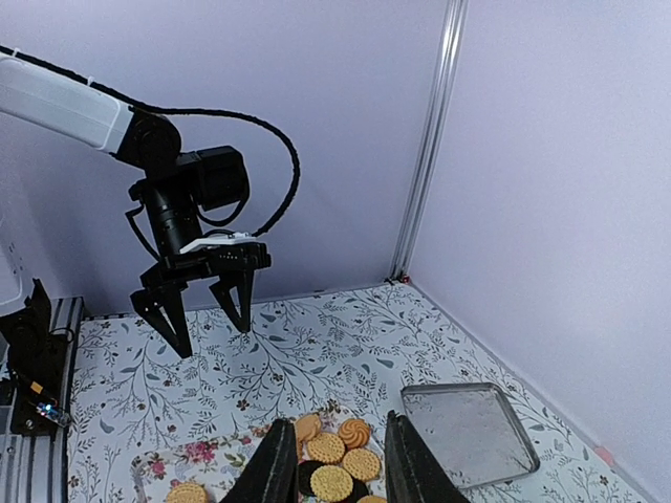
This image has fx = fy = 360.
> Let me know the depth of the spot at pixel (446,320).
(A) 28.3 inches
(B) 16.3 inches
(A)
> Quick one: depth of the spot at pixel (599,57)?
(A) 8.7 inches
(B) 29.0 inches
(C) 4.7 inches
(D) 15.8 inches
(D)
> which one is more distant the spot at pixel (62,175) or the spot at pixel (512,194)
(A) the spot at pixel (512,194)
(B) the spot at pixel (62,175)
(A)
